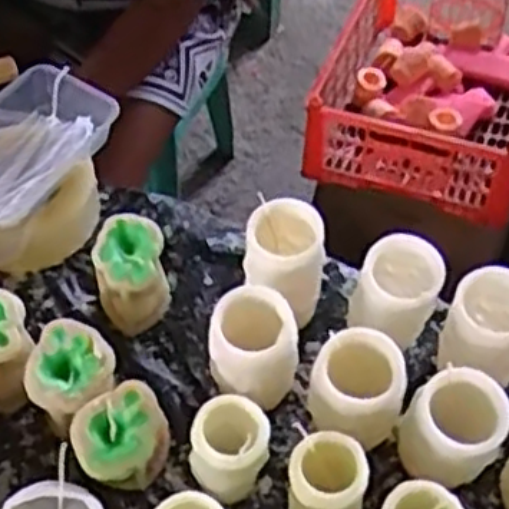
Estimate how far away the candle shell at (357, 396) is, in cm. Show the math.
Edge pixels: (365, 328), (365, 450)
Physical size ≈ 8.9 cm
Size in the image = 450 − 328 = 122 px
Focal length ≈ 900 px
Distance from the camera = focal length × physical size / size in the image = 900 × 8.9 / 122 = 65.7 cm
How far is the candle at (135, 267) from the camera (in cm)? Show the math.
Edge pixels: (123, 213), (138, 335)
Physical size ≈ 10.3 cm
Size in the image = √((138 − 123)² + (335 − 213)²) = 123 px
Distance from the camera = focal length × physical size / size in the image = 900 × 10.3 / 123 = 75.4 cm
